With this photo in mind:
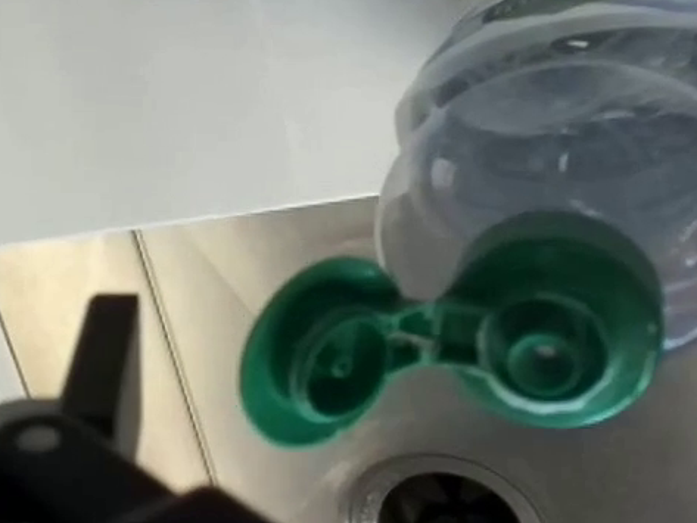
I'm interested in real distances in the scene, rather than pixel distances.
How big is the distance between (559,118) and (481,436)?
1.555 ft

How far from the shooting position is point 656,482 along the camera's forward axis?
618 millimetres

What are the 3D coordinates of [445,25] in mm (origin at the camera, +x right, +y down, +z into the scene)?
(32, -79, 363)

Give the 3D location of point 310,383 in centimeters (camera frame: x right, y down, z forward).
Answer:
(-0.5, 1.6, 14.5)

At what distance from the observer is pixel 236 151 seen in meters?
0.399

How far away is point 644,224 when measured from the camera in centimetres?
17.5

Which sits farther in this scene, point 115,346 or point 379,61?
point 379,61

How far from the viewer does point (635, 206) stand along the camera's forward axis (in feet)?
0.578

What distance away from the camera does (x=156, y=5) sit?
38.3 centimetres

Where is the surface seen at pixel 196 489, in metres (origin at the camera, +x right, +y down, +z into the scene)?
(-0.014, 0.021, 0.098)

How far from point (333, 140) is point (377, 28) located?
0.144ft

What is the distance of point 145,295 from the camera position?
637mm

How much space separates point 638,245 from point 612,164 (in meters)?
0.015

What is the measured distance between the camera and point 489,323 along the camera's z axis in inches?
6.04

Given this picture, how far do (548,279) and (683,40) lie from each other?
0.089m

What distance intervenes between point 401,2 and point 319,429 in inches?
9.43

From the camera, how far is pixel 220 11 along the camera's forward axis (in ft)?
1.242

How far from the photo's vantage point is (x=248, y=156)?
0.399 meters

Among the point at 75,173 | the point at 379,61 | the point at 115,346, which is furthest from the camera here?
the point at 75,173

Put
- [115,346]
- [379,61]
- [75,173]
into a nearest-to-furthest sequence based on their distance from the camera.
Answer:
[115,346] → [379,61] → [75,173]

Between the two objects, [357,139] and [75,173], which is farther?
[75,173]

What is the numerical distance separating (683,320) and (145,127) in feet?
0.874
